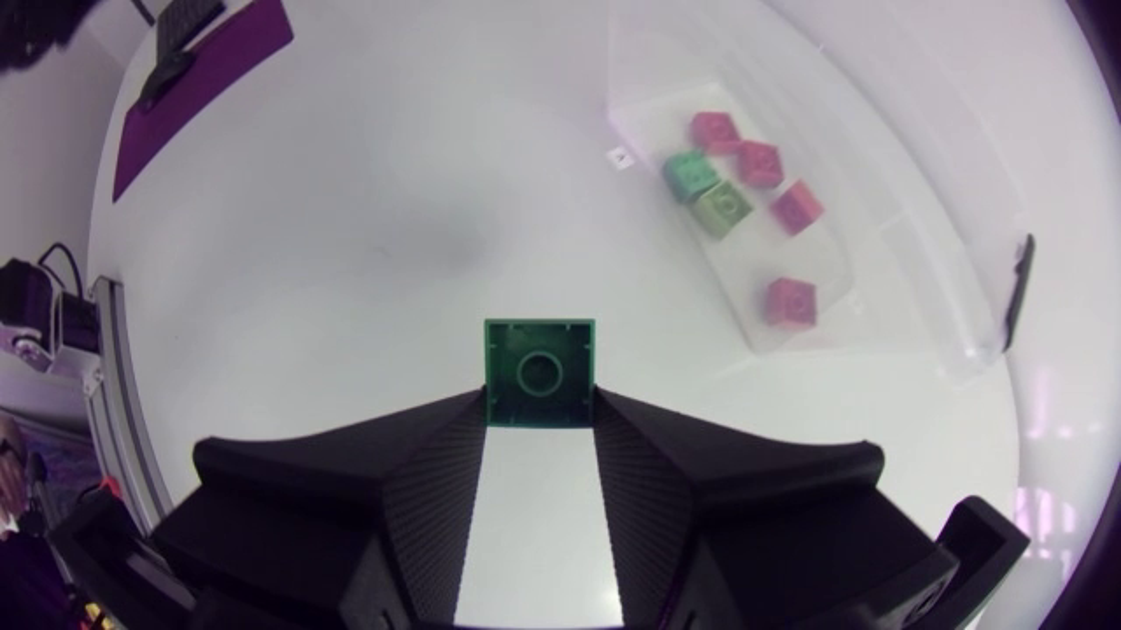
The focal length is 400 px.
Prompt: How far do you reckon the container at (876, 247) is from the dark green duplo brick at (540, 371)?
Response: About 12.6 centimetres.

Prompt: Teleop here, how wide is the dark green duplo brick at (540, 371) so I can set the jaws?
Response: 2.9 centimetres or so.

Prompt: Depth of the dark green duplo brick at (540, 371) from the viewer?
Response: The depth is 10.7 centimetres.

